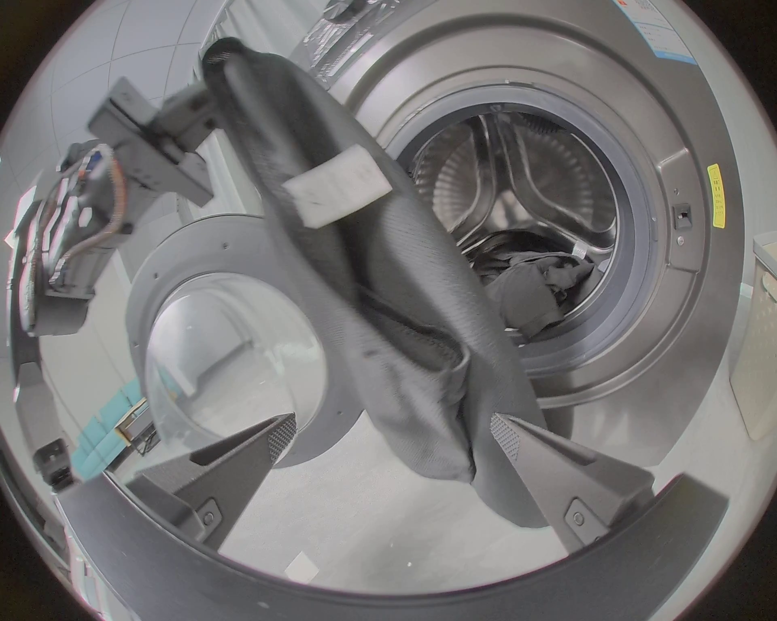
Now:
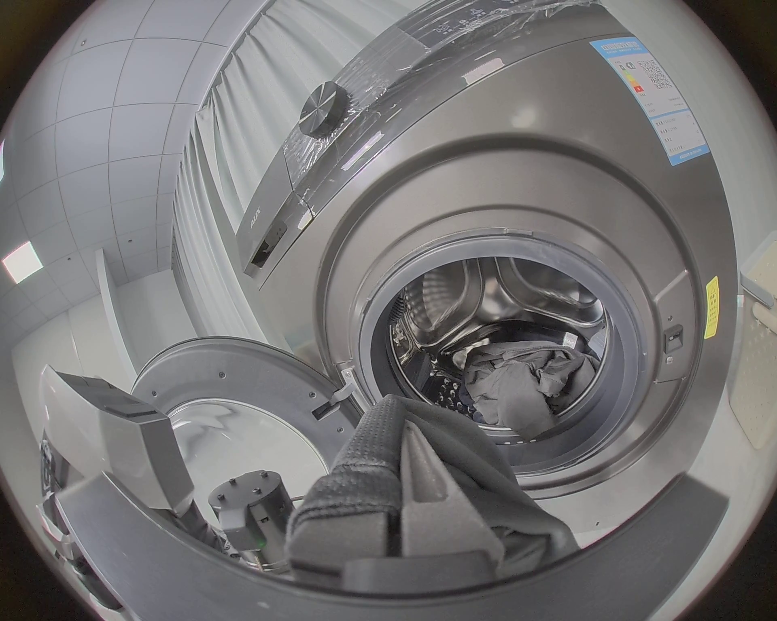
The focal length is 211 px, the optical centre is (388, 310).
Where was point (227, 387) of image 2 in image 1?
[229, 259]
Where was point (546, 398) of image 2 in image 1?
[554, 292]
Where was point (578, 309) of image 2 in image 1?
[591, 233]
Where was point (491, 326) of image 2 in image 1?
[501, 237]
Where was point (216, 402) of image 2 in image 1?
[217, 276]
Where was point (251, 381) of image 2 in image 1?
[253, 251]
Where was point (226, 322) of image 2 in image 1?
hidden
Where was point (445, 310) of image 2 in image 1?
[455, 219]
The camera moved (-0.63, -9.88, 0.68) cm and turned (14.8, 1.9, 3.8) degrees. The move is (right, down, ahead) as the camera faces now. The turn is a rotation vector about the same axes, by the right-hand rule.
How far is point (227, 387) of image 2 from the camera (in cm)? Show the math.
In image 1: (229, 259)
Lens distortion: too large to triangulate
Depth by eye: about 23.6 cm
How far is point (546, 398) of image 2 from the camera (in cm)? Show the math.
In image 1: (554, 292)
Lens distortion: too large to triangulate
Depth by eye: about 24.4 cm
